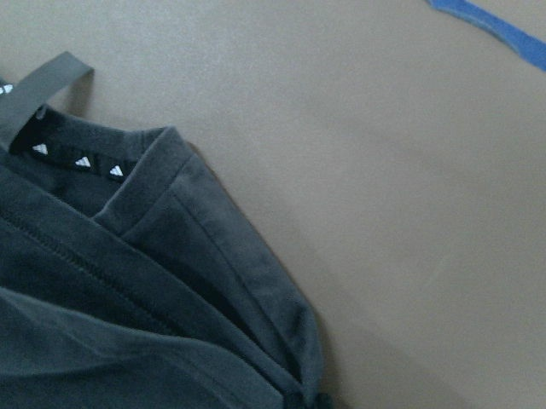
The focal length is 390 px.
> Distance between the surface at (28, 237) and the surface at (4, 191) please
Approximately 2.4cm.
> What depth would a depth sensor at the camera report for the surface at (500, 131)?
Around 15.8cm.
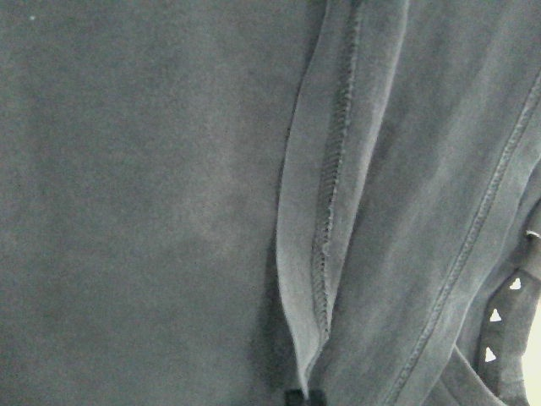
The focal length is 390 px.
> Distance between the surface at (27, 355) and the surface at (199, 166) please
Approximately 9.6cm.
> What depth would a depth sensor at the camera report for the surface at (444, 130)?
Around 17.5cm.
